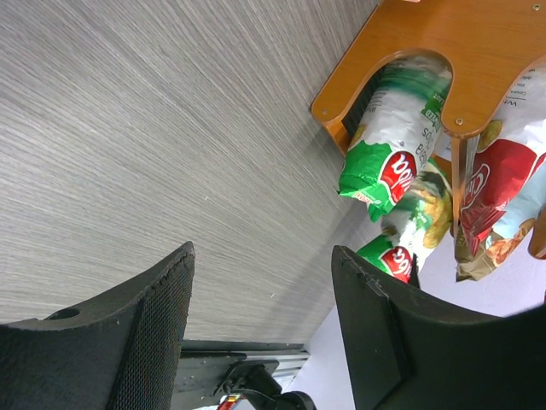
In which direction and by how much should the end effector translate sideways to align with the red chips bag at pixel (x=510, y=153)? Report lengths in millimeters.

right by 211

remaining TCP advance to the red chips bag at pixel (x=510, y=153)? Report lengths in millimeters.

138

